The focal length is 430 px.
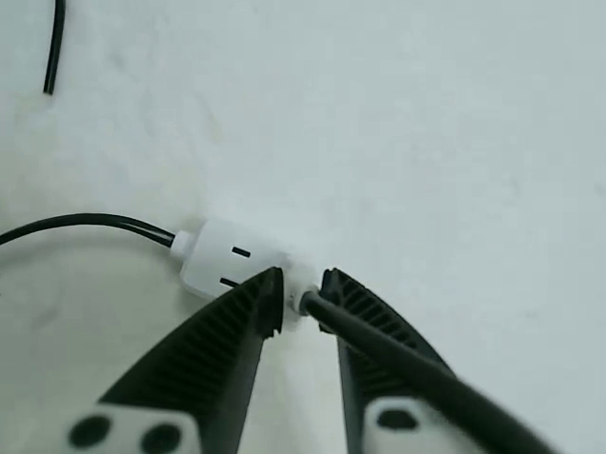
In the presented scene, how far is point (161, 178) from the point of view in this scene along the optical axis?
18.0cm

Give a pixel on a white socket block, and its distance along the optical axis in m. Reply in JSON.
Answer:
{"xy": [219, 258], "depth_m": 0.166}

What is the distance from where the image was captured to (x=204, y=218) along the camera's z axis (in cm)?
18.1

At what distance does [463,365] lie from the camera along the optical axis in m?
0.18

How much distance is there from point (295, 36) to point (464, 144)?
0.08 meters

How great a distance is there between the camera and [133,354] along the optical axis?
180 millimetres

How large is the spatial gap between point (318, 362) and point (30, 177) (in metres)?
0.14

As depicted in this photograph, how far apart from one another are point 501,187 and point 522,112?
3.3 centimetres

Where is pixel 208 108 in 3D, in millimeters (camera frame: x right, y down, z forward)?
(-40, -50, 181)

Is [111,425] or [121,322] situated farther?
[121,322]

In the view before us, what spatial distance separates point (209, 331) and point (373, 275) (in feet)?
0.31

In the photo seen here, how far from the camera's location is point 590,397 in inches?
7.28

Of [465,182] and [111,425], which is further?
[465,182]

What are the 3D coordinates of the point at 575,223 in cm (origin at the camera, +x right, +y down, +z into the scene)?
(11.5, -0.2, 18.4)

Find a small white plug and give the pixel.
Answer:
(304,279)

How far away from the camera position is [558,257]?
184 mm

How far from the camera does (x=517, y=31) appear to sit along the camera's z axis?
0.18 m

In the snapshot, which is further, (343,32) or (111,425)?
(343,32)

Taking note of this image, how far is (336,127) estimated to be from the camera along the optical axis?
0.597 feet
